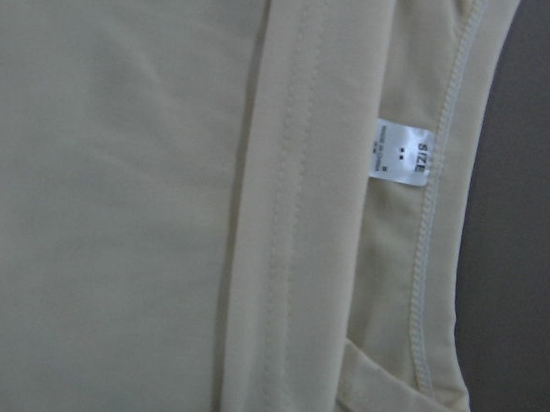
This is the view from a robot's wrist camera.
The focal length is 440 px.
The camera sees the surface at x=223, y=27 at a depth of 14.6 centimeters.
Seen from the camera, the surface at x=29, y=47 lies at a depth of 13.5 centimeters.
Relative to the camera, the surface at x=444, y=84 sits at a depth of 15.6 centimeters.
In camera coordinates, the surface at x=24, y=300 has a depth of 13.4 centimeters.
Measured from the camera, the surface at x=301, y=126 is 14.3 centimeters away.
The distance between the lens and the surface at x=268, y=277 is 14.2 centimeters.
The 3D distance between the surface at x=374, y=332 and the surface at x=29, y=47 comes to 14.7 centimeters.
